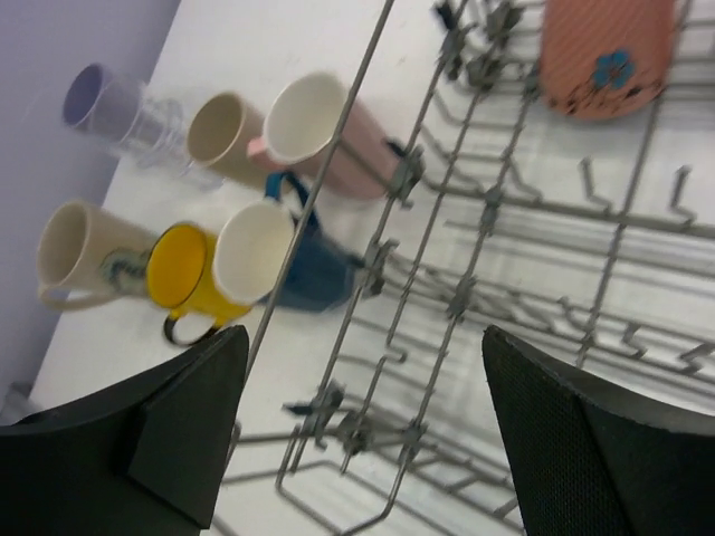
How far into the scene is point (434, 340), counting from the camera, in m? 0.37 meters
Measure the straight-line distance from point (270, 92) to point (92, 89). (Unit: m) 0.22 meters
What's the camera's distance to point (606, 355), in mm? 302 millimeters
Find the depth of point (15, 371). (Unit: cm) 67 centimeters
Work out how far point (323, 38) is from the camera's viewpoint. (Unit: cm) 52 centimeters
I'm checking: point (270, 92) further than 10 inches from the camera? yes
